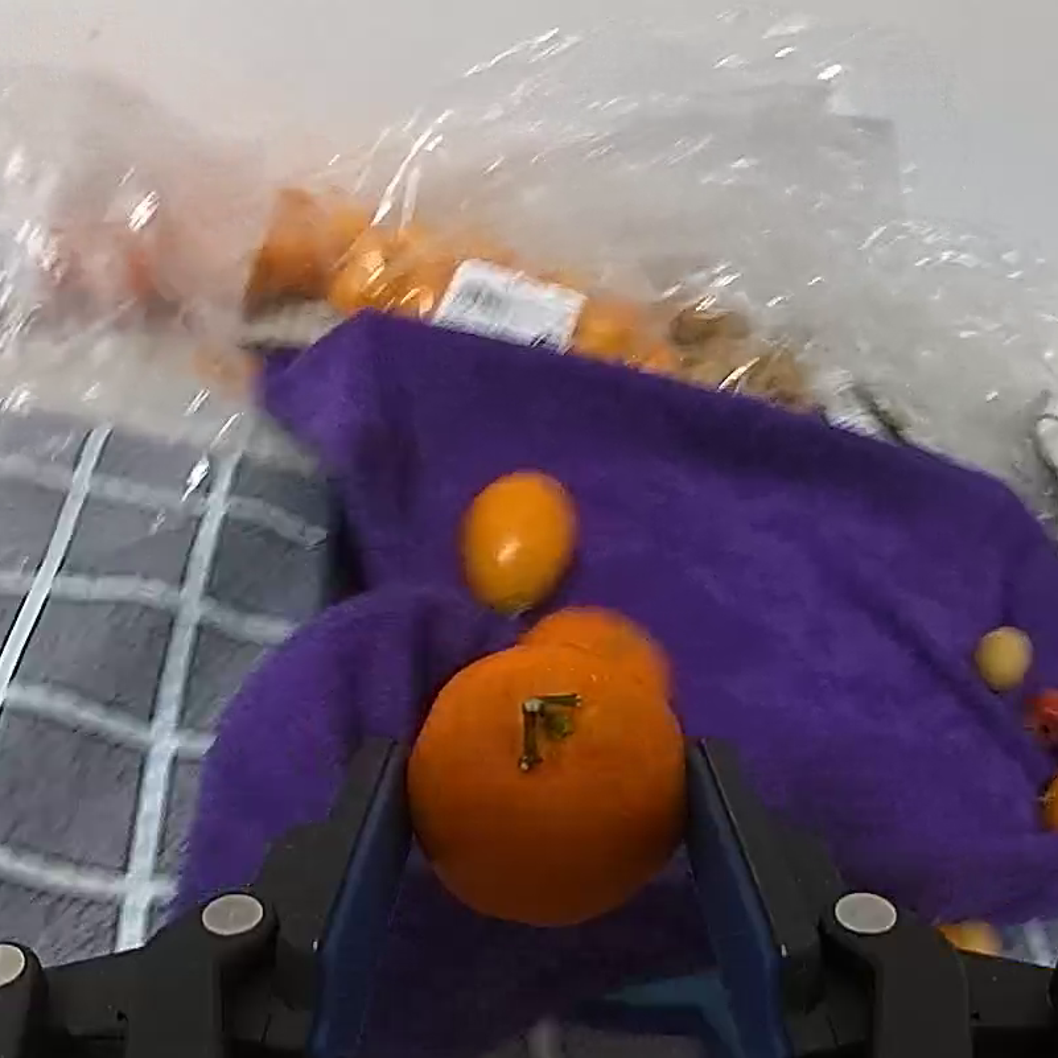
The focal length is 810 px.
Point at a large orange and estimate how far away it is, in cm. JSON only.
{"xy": [547, 760], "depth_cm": 10.4}
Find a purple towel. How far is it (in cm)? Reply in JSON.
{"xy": [819, 581], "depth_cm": 30.2}
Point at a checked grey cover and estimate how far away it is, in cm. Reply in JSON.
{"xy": [78, 653], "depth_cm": 17.2}
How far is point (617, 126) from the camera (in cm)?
36.2
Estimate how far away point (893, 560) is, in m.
0.335
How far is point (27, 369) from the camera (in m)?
0.215
